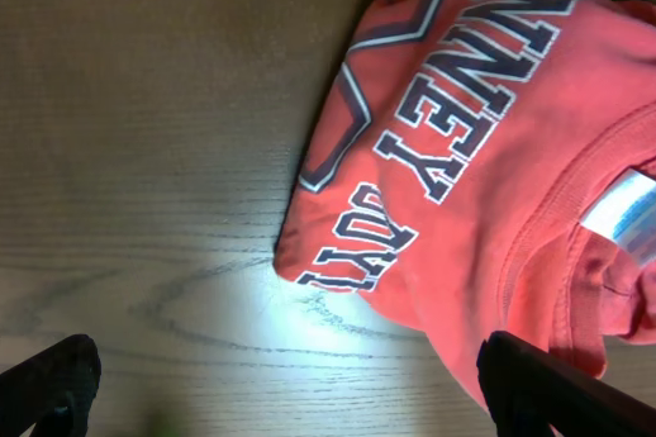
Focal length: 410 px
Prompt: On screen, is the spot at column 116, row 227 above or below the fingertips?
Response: Above

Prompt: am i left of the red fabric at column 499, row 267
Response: Yes

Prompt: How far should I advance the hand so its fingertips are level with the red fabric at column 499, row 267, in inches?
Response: 3.4 inches

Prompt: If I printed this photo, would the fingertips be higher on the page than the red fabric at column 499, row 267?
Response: No

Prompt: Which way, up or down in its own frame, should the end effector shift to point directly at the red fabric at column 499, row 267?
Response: Down

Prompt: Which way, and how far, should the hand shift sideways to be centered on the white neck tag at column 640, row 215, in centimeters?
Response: Right by 15.9 centimeters

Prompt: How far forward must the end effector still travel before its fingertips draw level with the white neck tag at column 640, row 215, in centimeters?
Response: 9.4 centimeters

